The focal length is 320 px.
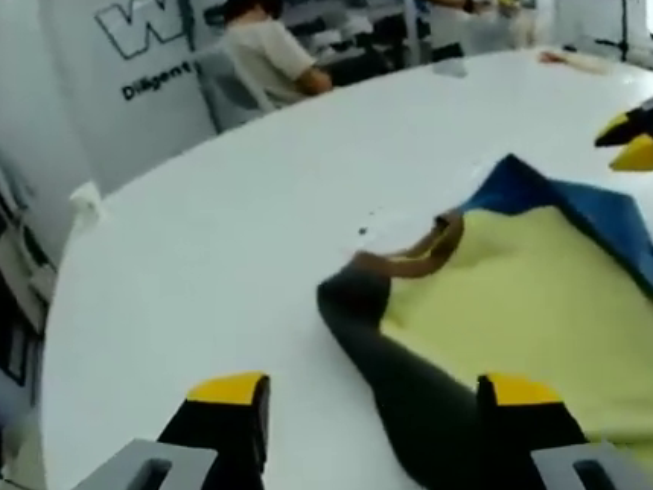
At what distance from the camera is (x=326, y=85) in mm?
1065

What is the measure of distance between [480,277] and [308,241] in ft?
0.637

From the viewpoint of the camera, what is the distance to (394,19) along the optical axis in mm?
2335

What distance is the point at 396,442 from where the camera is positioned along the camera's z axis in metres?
0.181

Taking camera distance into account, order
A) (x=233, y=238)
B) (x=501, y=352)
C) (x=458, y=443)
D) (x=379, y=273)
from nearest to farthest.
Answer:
(x=458, y=443), (x=501, y=352), (x=379, y=273), (x=233, y=238)

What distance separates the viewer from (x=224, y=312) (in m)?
0.319

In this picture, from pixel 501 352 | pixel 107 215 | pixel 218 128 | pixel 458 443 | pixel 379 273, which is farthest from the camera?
pixel 218 128

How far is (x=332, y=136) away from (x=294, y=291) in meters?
0.390

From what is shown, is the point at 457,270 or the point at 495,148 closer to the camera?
the point at 457,270

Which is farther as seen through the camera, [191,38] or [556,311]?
[191,38]

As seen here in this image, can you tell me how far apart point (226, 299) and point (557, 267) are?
1.109 feet

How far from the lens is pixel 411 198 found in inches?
15.52

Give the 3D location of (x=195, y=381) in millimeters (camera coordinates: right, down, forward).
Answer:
(-122, 123, 261)

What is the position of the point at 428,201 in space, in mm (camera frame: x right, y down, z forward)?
(124, -53, 382)

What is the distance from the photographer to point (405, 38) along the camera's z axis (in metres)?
2.069

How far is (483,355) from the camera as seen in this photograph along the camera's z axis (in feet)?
0.696

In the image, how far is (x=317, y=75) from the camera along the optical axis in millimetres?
1028

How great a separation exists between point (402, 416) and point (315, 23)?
2.882 meters

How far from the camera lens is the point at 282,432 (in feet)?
0.700

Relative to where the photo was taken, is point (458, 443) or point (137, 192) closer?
point (458, 443)

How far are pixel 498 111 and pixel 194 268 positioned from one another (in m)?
0.639

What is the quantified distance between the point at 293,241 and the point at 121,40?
7.808ft

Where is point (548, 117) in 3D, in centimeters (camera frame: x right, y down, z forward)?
(45.4, -26.7, 52.0)
